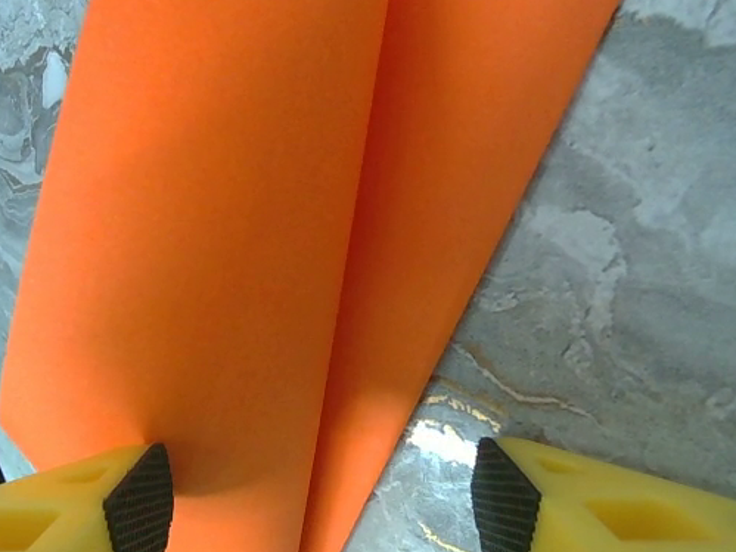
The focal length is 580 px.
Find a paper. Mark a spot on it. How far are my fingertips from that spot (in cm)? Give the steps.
Where the fingertips would meet: pixel (322, 468), depth ≈ 9.3 cm
Paper: pixel (198, 275), depth ≈ 8.6 cm
Forward = object depth − fingertip depth = 8.6 − 9.3 = -0.7 cm
Right of the fingertips ≈ -1.9 cm
Down from the fingertips ≈ -3.2 cm
Total distance = √(forward² + right² + down²) = √((-0.7)² + (-1.9)² + (-3.2)²) = 3.8 cm
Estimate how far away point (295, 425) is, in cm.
9.9
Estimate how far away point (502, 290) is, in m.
0.091
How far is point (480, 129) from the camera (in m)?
0.086
